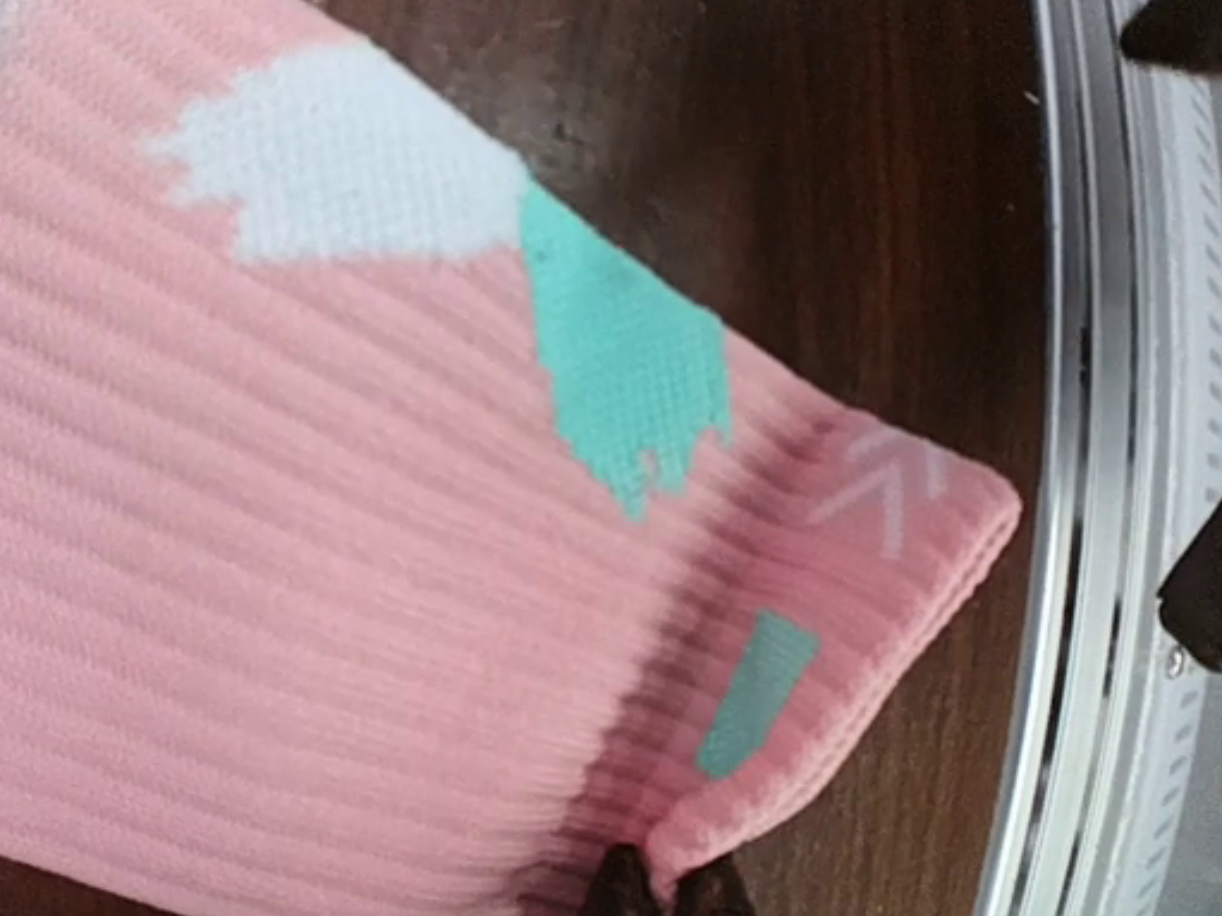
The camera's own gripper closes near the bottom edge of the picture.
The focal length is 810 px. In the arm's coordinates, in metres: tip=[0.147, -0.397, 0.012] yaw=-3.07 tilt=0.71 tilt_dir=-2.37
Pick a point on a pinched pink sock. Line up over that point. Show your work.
Pinched pink sock: pixel (357, 560)
Going straight down, the gripper lands at: (644, 866)
Offset right in the picture: about -0.036 m
Offset up in the picture: about 0.043 m
Picture right, in the arm's axes = (cos(yaw), sin(yaw)) = (cos(-3.07), sin(-3.07)) = (-0.997, -0.072)
Picture up, in the arm's axes = (-sin(yaw), cos(yaw)) = (0.072, -0.997)
Move = offset right * picture right + offset up * picture up = -0.036 * (-0.997, -0.072) + 0.043 * (0.072, -0.997) = (0.039, -0.040) m
Goal = tip + move = (0.147, -0.397) + (0.039, -0.040) = (0.186, -0.437) m
Length of the move = sqrt(0.039^2 + (-0.040)^2) = 0.056 m
Already lined up (within 0.02 m)? 0.056 >= 0.02, so no
